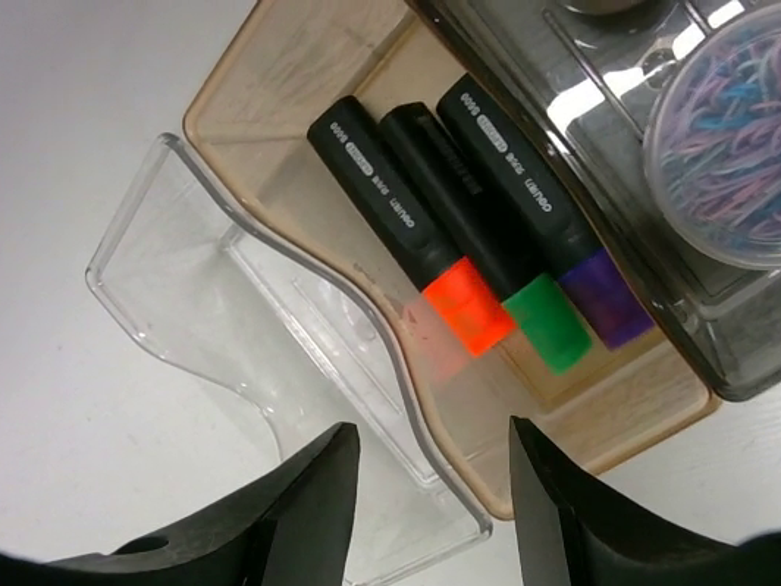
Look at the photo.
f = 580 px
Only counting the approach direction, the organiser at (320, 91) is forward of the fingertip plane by five inches.
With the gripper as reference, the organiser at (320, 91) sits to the left.
